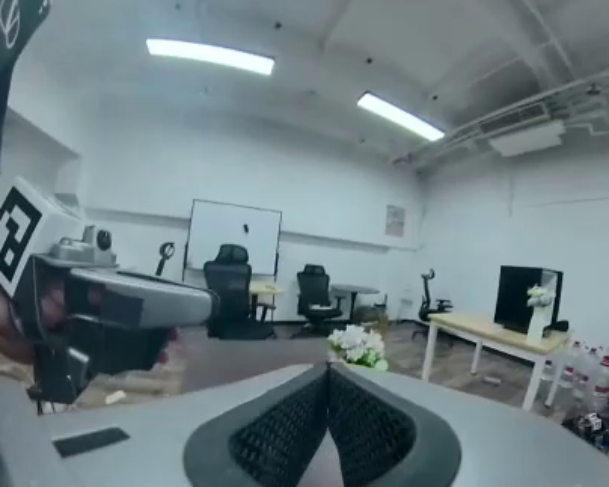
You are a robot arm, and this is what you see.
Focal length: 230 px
Q1. Determine the distance from the surface at (471, 336) to the surface at (448, 186). A rough figure will do.
A1. Just about 269 centimeters.

Q2. I want to know how far the surface at (193, 107) is from the camera. A rough figure will do.
A2. 309 centimeters from the camera.

Q3. quick q: the surface at (226, 270) under 500 centimeters from the cam?
A3. yes

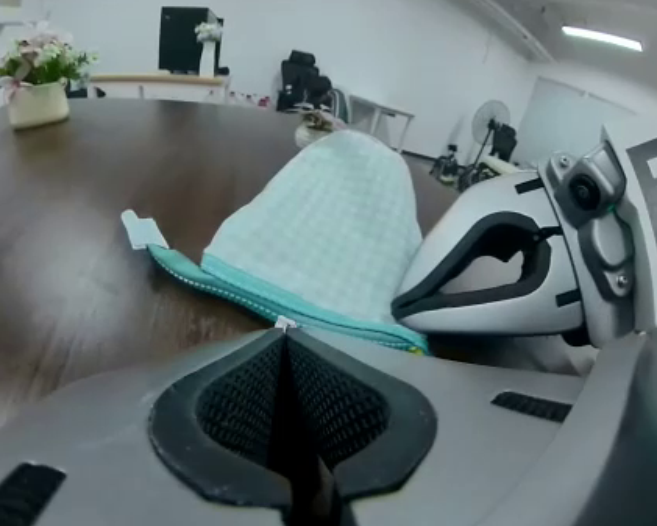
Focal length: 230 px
Q4. Determine the distance from the surface at (339, 33) to the surface at (389, 64). A rough figure will do.
A4. Just about 88 centimeters.

Q5. I want to know how far the surface at (434, 172) is from the camera. A rough figure will do.
A5. 332 centimeters from the camera.

Q6. quick q: the surface at (339, 33) under 100 centimeters from the cam?
A6. no

